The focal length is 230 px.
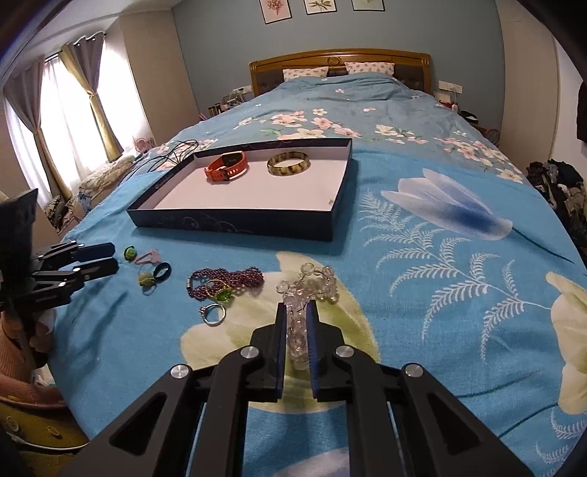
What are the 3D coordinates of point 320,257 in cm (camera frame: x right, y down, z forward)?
(2.1, 0.2, 18.3)

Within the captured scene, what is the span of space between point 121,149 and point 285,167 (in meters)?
2.662

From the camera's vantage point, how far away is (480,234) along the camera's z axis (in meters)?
0.166

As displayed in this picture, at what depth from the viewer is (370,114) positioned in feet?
2.722

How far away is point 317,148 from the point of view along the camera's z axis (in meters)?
0.310

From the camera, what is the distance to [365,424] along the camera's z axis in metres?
0.044

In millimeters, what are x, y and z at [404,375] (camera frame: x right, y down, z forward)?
(36, 40, 60)

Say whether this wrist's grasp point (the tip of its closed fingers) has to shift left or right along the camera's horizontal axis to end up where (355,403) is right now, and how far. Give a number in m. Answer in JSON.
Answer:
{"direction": "right", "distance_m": 0.016}

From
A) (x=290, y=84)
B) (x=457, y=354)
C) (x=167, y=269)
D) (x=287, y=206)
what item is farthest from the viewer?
(x=290, y=84)

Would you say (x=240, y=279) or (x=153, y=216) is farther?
(x=153, y=216)

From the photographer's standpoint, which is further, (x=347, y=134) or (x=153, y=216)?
(x=347, y=134)

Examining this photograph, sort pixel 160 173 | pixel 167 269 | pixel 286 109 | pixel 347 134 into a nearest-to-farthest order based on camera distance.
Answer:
pixel 167 269, pixel 160 173, pixel 347 134, pixel 286 109

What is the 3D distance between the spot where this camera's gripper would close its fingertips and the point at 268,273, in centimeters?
5.9

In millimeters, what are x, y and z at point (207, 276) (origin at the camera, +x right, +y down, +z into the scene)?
(-77, 19, 188)

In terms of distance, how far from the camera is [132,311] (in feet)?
0.564

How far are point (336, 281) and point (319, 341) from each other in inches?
3.22

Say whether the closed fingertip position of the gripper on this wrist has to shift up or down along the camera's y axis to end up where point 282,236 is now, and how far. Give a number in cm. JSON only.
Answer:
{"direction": "up", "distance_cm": 5.2}

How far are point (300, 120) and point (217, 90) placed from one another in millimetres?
2280

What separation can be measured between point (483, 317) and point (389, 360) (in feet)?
0.263

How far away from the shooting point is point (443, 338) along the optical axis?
114mm

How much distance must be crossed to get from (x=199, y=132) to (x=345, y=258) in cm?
127.2

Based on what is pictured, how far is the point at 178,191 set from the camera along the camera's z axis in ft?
1.083

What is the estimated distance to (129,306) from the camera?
0.580 feet

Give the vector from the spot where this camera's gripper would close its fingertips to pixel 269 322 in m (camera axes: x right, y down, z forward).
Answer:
(-0.018, 0.010, 0.020)

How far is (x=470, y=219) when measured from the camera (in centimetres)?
17.9

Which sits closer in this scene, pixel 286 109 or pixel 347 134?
pixel 347 134

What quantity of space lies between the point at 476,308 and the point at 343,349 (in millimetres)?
121
